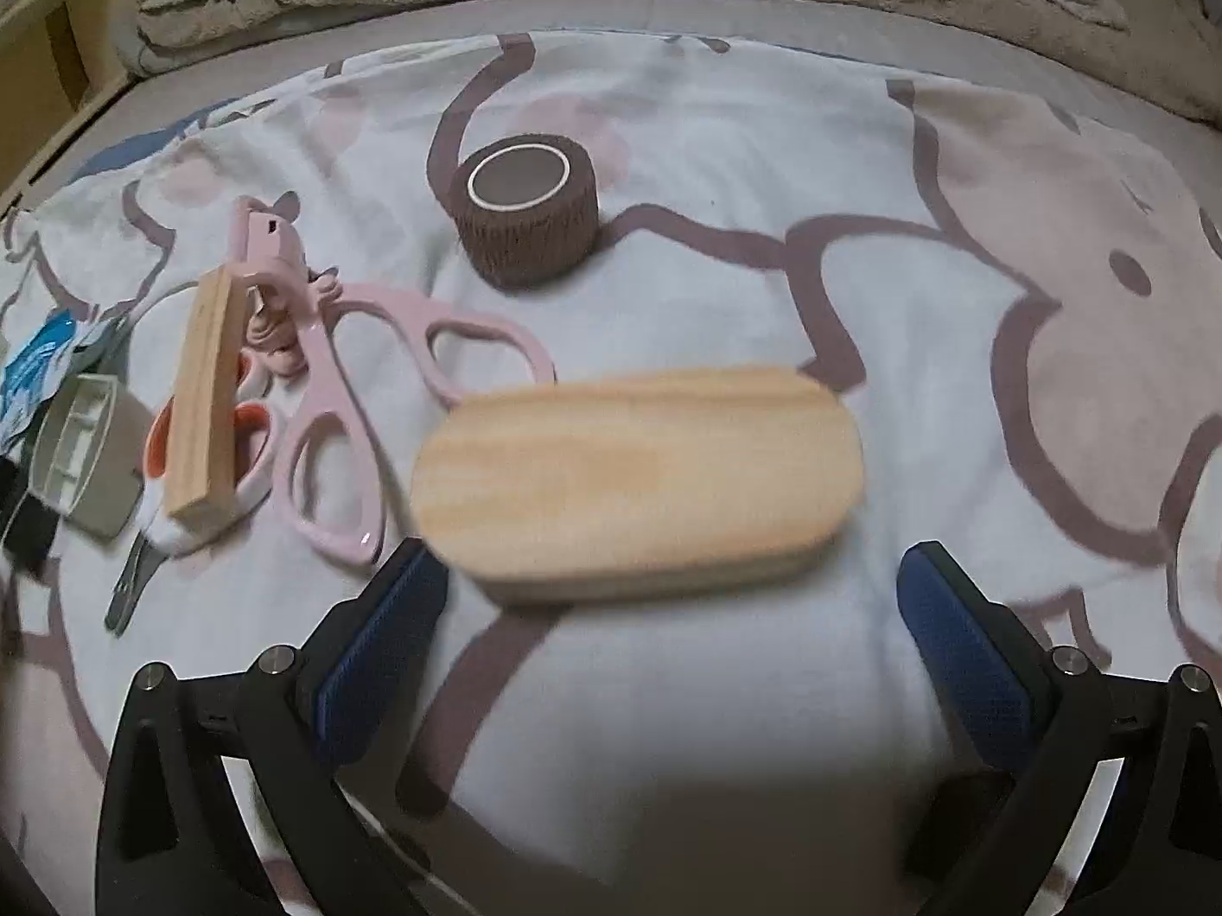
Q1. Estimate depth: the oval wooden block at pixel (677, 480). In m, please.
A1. Depth: 0.090 meters.

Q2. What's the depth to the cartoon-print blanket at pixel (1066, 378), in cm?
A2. About 12.5 centimeters from the camera.

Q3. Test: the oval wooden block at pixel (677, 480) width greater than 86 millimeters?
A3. no

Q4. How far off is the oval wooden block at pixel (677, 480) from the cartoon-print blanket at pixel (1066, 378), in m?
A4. Roughly 0.120 meters.

